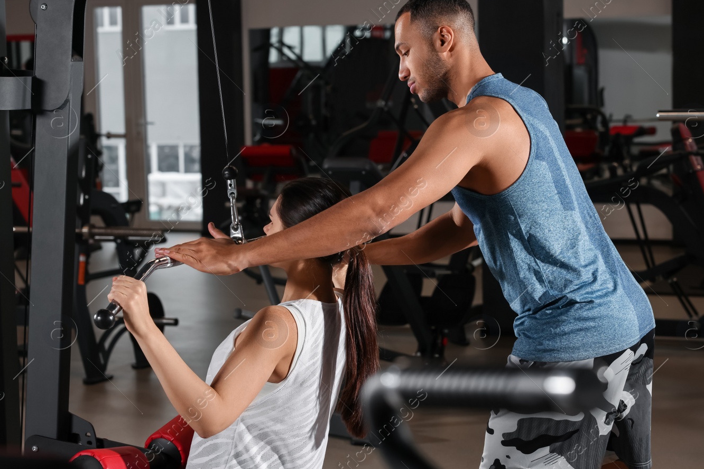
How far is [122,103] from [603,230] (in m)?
8.50

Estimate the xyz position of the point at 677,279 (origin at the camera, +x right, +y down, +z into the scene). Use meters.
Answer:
(2.70, 0.38, 6.64)

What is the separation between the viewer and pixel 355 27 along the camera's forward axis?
8388 millimetres

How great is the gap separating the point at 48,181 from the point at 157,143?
25.8ft

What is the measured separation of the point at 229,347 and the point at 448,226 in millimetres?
699

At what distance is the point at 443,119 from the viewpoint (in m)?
1.51

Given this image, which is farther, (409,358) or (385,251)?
(409,358)

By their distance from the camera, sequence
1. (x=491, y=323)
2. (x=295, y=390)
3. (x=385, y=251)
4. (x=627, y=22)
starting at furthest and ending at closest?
1. (x=627, y=22)
2. (x=491, y=323)
3. (x=385, y=251)
4. (x=295, y=390)

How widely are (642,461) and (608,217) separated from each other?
6.61 meters

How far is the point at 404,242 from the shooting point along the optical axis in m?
1.97

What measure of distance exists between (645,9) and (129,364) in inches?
225

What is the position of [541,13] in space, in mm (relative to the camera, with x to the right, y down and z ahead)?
(1097, -1280, 4643)

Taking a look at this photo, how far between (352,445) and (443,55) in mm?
2137

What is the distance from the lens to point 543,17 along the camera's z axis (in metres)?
4.64

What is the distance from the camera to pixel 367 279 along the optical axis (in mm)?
1697

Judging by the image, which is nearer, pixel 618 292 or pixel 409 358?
pixel 618 292

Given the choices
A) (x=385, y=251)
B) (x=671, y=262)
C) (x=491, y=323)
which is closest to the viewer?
(x=385, y=251)

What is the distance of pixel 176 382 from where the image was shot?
1.36m

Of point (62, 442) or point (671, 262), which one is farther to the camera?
point (671, 262)

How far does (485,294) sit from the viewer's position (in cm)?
503

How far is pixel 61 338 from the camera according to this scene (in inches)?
67.2

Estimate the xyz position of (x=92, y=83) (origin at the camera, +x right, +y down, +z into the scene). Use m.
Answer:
(-2.98, -1.73, 9.38)

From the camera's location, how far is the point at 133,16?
909cm
